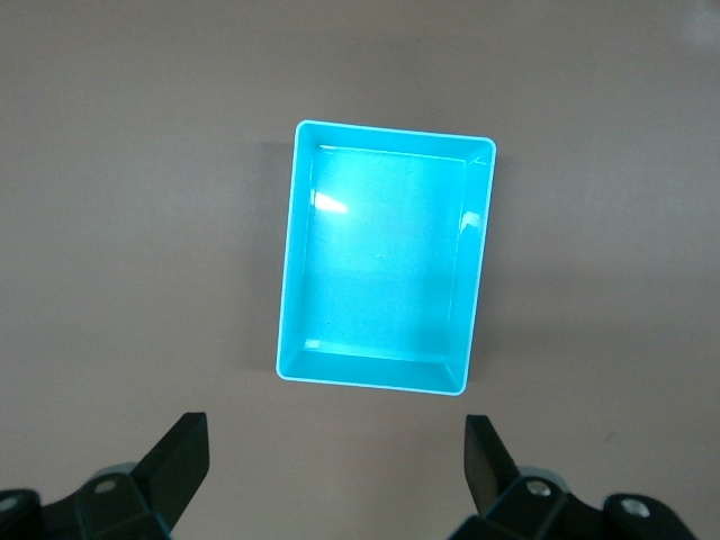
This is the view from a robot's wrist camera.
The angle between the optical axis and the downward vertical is 5 degrees.
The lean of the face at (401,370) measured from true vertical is 6 degrees.
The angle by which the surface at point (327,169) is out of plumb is 90 degrees.
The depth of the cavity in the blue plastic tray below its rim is 92 mm.
